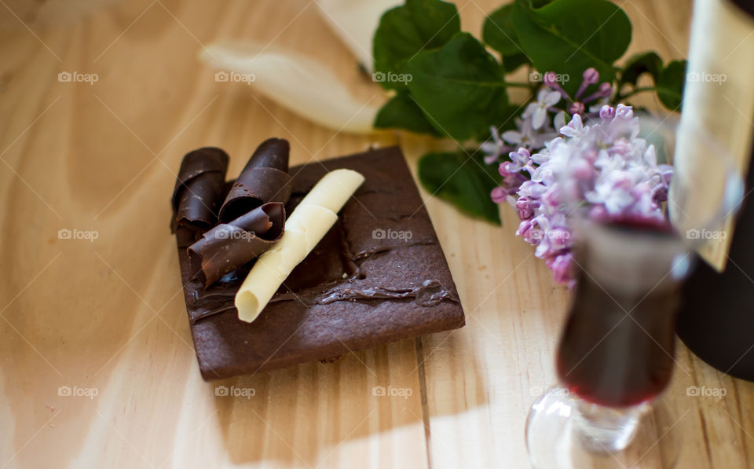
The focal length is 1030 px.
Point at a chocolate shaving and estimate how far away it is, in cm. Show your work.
Position in the image: (236, 242)
Opposite edges: (192, 270), (284, 211)
Size in the image = √((284 − 192)² + (270 − 211)²) = 109 px
Real size ≈ 3.7 cm
Distance = focal length × real size ÷ size in the image = 1030 × 3.7 ÷ 109 = 35.0 cm
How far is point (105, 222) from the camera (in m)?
0.41
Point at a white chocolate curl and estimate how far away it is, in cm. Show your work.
Position in the image: (295, 240)
Opposite edges: (239, 317), (350, 170)
Size in the image = √((350 − 239)² + (317 − 170)²) = 184 px
Real size ≈ 6.5 cm
Distance = focal length × real size ÷ size in the image = 1030 × 6.5 ÷ 184 = 36.4 cm
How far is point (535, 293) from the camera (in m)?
0.38
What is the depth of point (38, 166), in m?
0.43
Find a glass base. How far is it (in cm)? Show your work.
Position in the image: (600, 434)
Opposite edges: (526, 430), (680, 441)
Size in the image = √((680 − 526)² + (441 − 430)²) = 154 px
Real size ≈ 4.9 cm
Distance = focal length × real size ÷ size in the image = 1030 × 4.9 ÷ 154 = 32.8 cm
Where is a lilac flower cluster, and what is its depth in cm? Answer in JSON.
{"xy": [593, 174], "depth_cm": 29.7}
